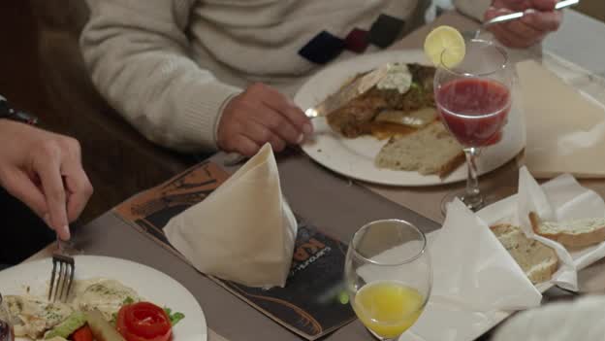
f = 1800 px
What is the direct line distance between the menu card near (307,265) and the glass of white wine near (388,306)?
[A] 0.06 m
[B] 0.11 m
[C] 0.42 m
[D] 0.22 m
D
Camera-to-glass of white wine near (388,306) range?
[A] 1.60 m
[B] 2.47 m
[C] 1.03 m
A
